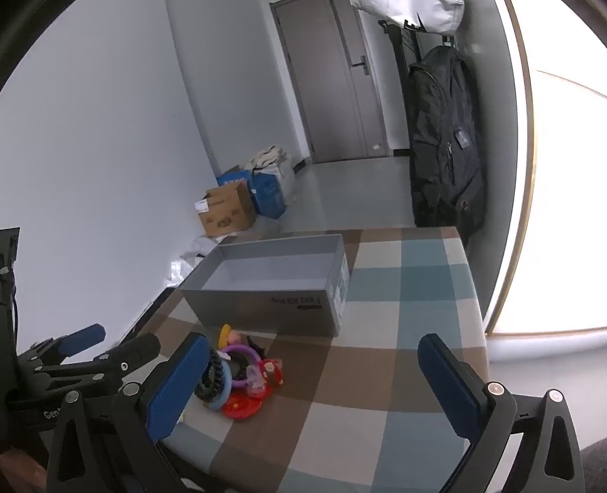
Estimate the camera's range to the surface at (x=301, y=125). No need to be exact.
Approximately 242 centimetres

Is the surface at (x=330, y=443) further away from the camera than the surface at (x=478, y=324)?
No

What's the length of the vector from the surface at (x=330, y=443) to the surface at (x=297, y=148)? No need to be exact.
Approximately 265 centimetres

